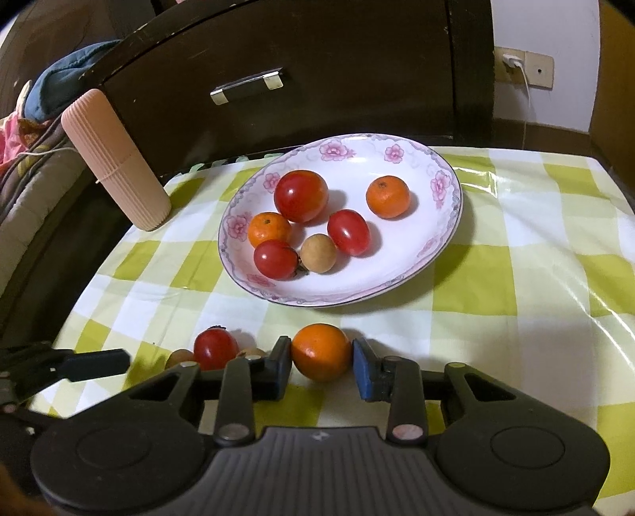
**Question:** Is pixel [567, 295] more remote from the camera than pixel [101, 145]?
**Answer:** no

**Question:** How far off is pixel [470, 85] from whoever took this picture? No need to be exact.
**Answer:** about 240 mm

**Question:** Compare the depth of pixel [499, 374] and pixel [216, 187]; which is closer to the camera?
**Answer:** pixel [499, 374]

